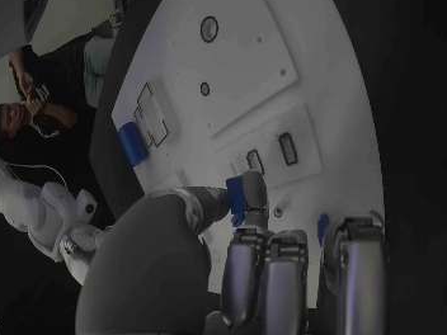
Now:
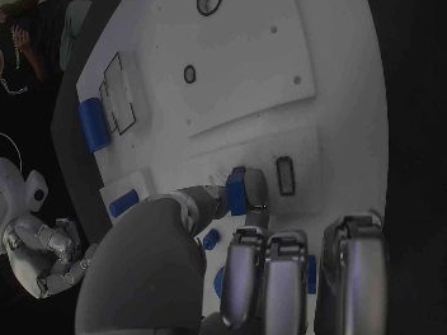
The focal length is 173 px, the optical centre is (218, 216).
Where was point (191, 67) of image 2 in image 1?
[205, 83]
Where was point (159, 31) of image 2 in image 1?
[176, 60]
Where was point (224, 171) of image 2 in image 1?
[241, 158]
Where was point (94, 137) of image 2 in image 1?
[134, 154]
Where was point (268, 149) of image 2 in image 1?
[271, 130]
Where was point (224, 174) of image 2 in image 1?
[241, 160]
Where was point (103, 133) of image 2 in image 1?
[141, 150]
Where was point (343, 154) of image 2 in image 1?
[331, 119]
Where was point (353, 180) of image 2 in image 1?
[345, 139]
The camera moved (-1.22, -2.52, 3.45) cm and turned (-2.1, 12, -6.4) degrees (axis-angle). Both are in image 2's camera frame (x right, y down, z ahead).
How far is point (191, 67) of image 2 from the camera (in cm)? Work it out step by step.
In image 1: (205, 83)
Lens distortion: too large to triangulate
Depth ≈ 11.9 cm
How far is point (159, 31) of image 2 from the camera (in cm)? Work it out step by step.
In image 1: (176, 60)
Lens distortion: too large to triangulate
Depth ≈ 11.6 cm
